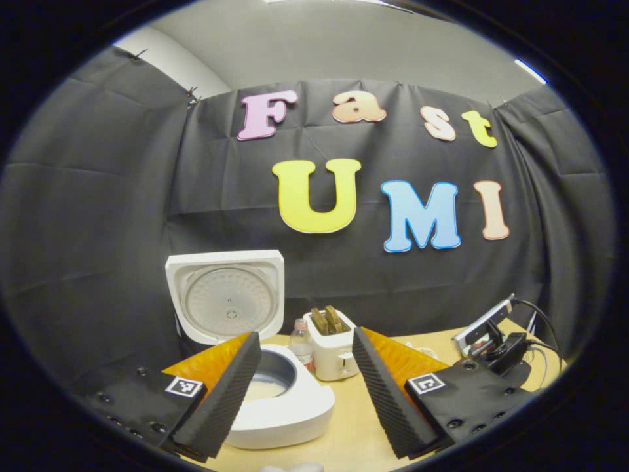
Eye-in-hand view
[request] Is the point at (437, 143) or the toaster near (332, 354) the nearer one?
[reply] The toaster near (332, 354) is closest.
[request] Work out which of the point at (142, 335) and the point at (164, 118) is closer to the camera.
[reply] It's the point at (142, 335).
[request] I'd like the distance from the camera to the bottle near (299, 341). Give it in mm.
[reply] About 513 mm from the camera.
[request] Find the depth of the point at (166, 156). Give it in mm.
[reply] About 792 mm.
[request] What distance separates the point at (466, 141) from the camera (mm)?
[reply] Depth: 809 mm.
[request] Is distance camera to the point at (135, 230) smaller than 1000 mm?
[reply] yep
